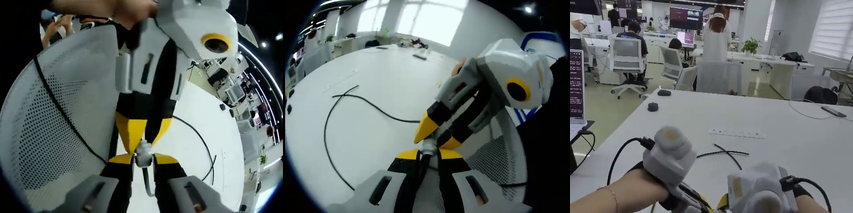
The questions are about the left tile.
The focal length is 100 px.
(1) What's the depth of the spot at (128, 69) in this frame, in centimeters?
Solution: Approximately 6.5 cm.
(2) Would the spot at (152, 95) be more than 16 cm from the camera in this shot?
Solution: Nope.
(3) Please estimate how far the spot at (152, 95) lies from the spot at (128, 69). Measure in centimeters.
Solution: About 3.1 cm apart.
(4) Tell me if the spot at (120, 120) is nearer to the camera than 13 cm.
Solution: Yep.
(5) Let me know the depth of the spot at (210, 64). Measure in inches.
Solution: 135.7 in from the camera.
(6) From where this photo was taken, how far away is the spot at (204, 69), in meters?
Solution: 3.705 m, roughly.
